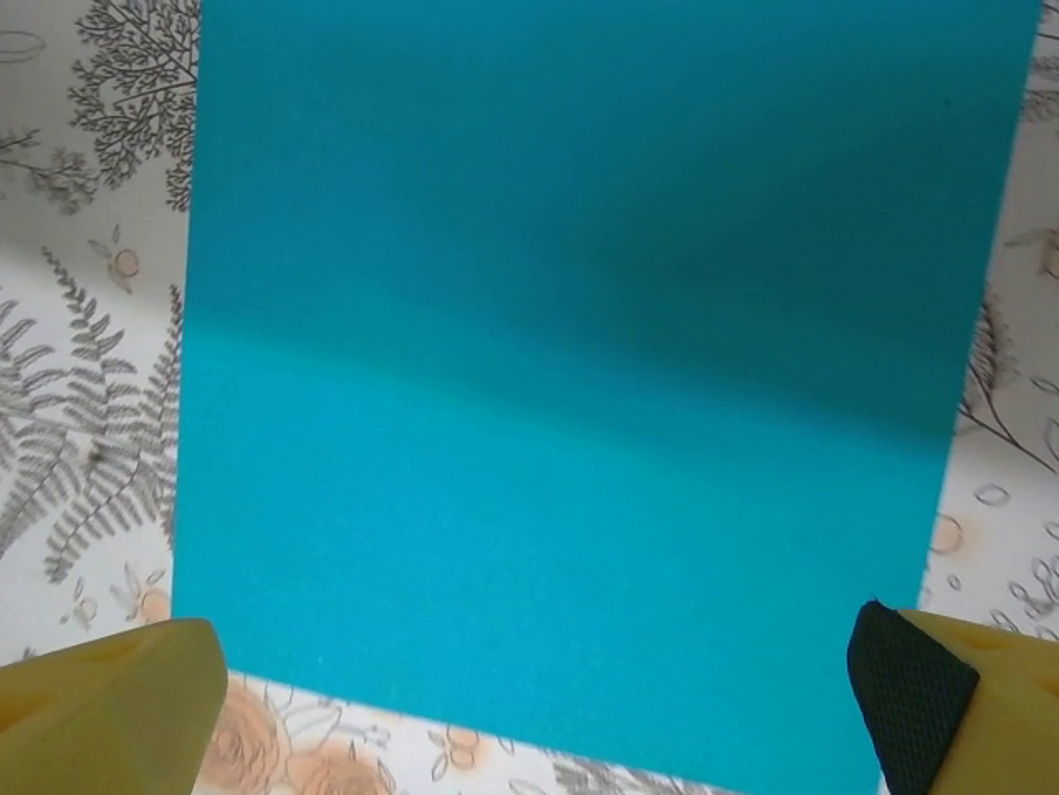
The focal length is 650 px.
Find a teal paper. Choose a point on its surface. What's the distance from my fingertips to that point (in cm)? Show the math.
Where the fingertips would meet: at (542, 643), depth ≈ 9.3 cm
Teal paper: at (583, 297), depth ≈ 15.7 cm
Ahead = object depth - fingertip depth = 15.7 - 9.3 = 6.4 cm
Right of the fingertips ≈ 1.1 cm
Down from the fingertips ≈ -6.0 cm
Distance = √(ahead² + right² + down²) = √(6.4² + 1.1² + (-6.0)²) = 8.8 cm
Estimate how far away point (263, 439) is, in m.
0.18
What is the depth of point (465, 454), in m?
0.17
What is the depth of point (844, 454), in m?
0.15
